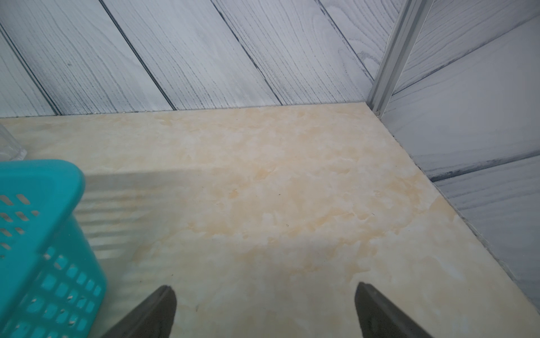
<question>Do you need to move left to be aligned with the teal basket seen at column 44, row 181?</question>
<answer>Yes</answer>
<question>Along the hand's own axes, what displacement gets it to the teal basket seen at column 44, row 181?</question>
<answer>0.138 m left / 0.035 m up / 0.039 m forward</answer>
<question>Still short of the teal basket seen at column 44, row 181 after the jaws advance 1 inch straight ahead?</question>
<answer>Yes</answer>
